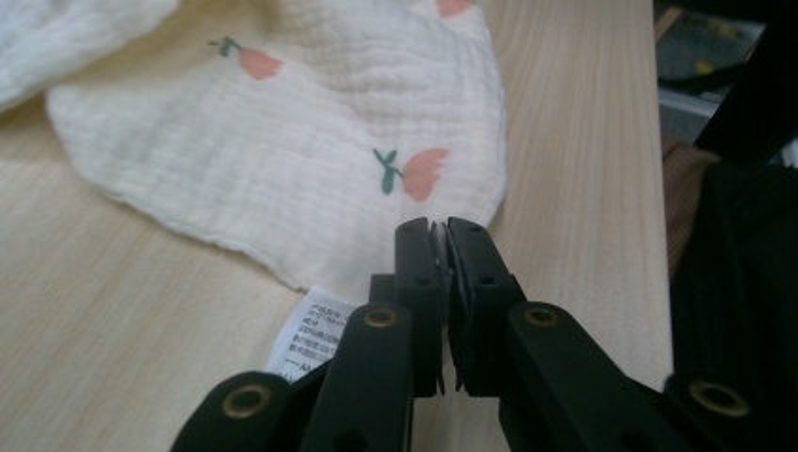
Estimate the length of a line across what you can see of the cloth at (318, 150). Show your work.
Actual span: about 11.2 cm
Edge pixels: (68, 150), (503, 150)
Apparent span = 503 - 68 = 435 px
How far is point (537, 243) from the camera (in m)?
0.130
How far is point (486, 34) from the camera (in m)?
0.166
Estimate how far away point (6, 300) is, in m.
0.105
